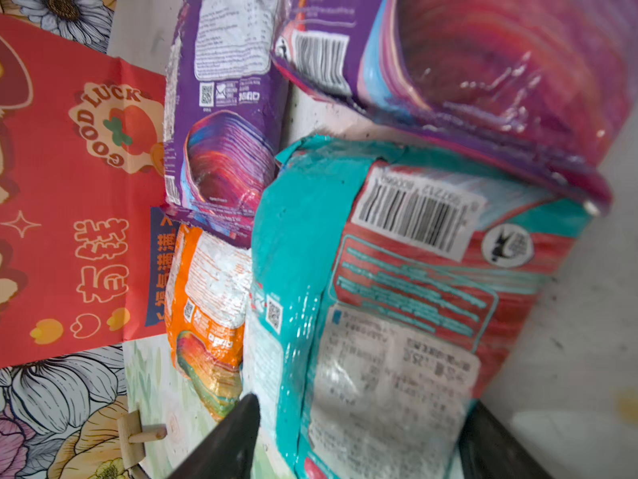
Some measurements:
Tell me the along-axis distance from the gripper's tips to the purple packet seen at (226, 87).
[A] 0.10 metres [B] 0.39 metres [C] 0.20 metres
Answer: [A]
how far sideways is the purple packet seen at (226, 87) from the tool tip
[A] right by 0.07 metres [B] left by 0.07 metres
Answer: [B]
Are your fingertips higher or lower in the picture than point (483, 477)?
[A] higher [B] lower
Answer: [A]
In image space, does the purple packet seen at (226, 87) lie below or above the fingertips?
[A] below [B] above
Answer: [B]
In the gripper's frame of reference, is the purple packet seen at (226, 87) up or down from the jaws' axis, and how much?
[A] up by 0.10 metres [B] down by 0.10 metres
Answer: [A]
